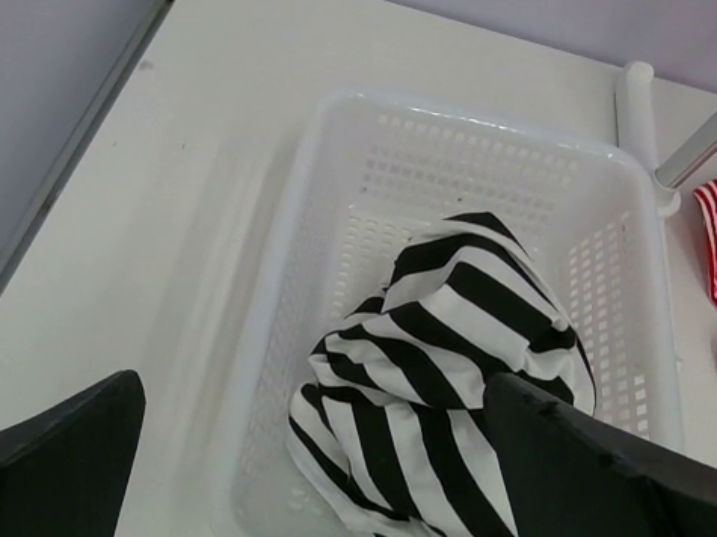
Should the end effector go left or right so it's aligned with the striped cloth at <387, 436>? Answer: With respect to the fingers, the striped cloth at <387, 436> is located on the right.
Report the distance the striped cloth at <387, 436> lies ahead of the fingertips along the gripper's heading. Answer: Depth-wise, along the approach, the striped cloth at <387, 436> lies in front of the fingers by 9.5 cm.
